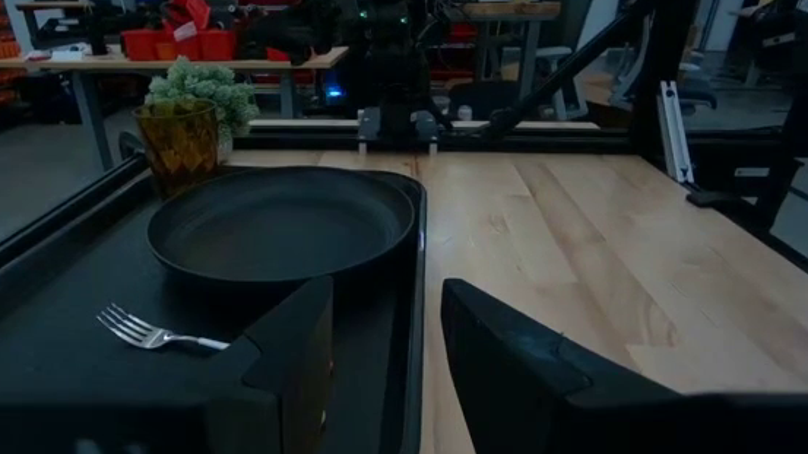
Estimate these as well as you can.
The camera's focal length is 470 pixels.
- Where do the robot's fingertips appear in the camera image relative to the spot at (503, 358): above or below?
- The robot's fingertips appear above the spot at (503, 358) in the camera image.
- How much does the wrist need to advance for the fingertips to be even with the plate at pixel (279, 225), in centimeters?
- 37.4 centimeters.
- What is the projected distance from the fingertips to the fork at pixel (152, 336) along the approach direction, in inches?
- Looks like 7.8 inches.
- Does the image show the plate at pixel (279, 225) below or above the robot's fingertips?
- The plate at pixel (279, 225) appears above the robot's fingertips in the image.
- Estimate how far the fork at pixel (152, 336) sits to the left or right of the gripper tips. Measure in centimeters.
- Something like 15.7 centimeters left.
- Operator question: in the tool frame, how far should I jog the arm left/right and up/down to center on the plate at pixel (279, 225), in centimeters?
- Shift 8.9 centimeters left and 11.9 centimeters down.
